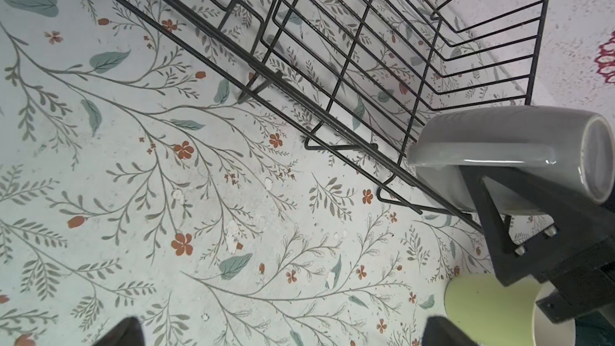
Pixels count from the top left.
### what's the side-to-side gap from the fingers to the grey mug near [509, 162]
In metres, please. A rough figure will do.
My estimate is 0.14 m to the right.

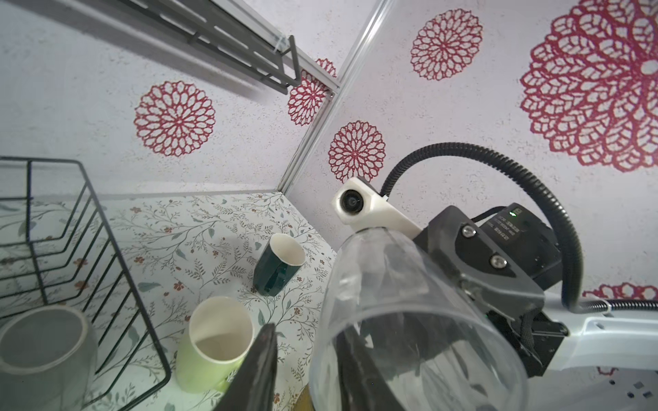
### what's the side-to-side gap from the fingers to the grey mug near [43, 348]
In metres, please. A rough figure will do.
My estimate is 0.21 m to the left.

